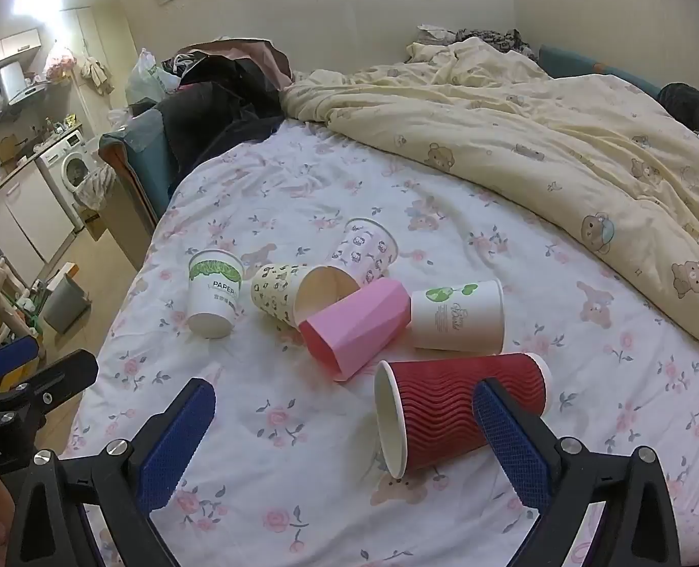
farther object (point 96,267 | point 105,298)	point 96,267
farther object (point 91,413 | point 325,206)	point 325,206
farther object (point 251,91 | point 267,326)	point 251,91
